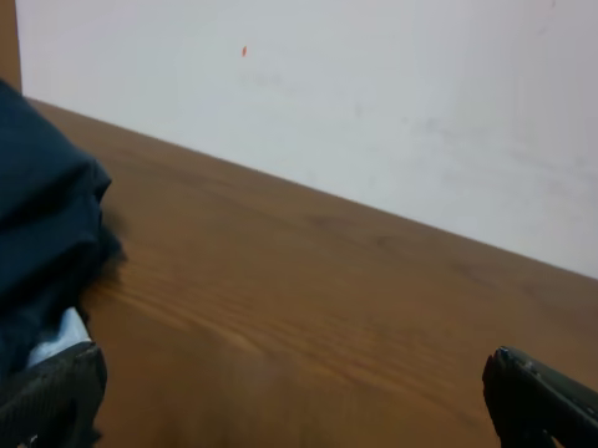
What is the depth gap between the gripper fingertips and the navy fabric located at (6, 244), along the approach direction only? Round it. 14 centimetres
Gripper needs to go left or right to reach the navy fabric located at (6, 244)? Left
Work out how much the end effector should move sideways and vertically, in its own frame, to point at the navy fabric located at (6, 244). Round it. Left: 18 centimetres / down: 4 centimetres
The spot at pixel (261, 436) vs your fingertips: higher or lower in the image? Lower
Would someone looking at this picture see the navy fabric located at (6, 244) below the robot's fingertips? No
